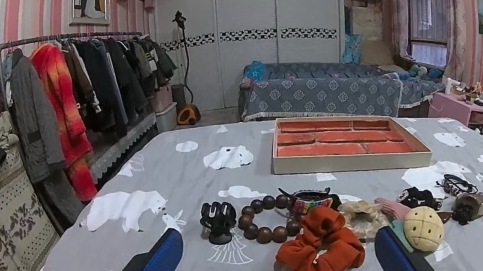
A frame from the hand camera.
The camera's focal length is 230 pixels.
Q: the black hair clip at column 219, row 216, width
Use centimeters. Tell me briefly.
A: I'd estimate 4.6 centimetres.
Q: which is nearer, the tray at column 307, row 145 or the pineapple plush at column 423, row 227
Tell me briefly.
A: The nearer one is the pineapple plush.
Q: Measure the pineapple plush at column 423, row 227 to the black hair clip at column 219, row 216, straight line. Use centimeters. Tell me briefly.
A: The distance is about 25.2 centimetres.
